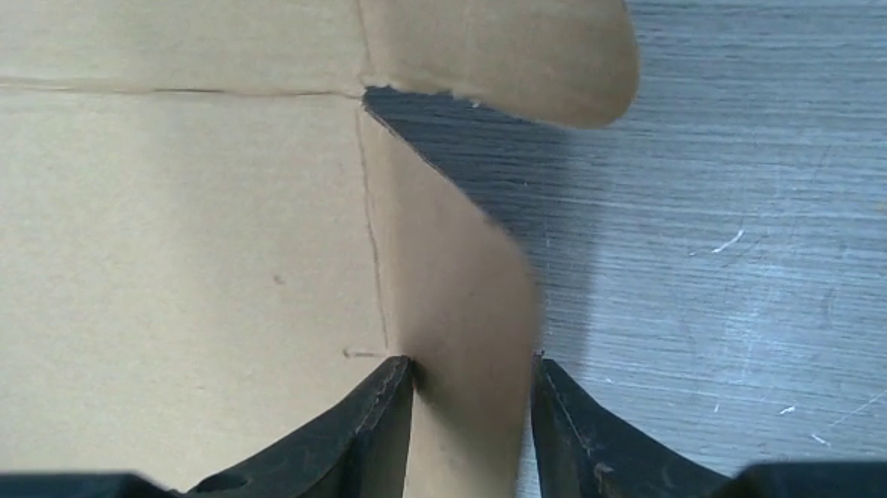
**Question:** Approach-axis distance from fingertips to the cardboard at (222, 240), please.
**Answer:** 97 mm in the pointing direction.

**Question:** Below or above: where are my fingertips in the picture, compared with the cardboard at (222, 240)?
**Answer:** In the picture, the fingertips are below the cardboard at (222, 240).

